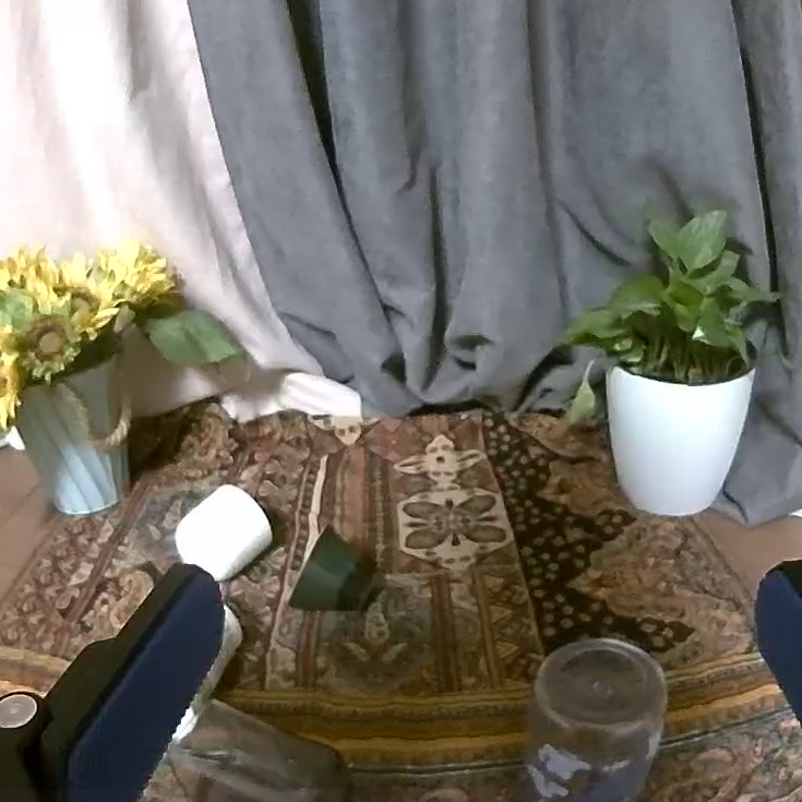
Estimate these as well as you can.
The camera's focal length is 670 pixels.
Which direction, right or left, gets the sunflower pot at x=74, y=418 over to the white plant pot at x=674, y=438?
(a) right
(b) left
a
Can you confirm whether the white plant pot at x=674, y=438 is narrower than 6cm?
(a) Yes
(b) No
b
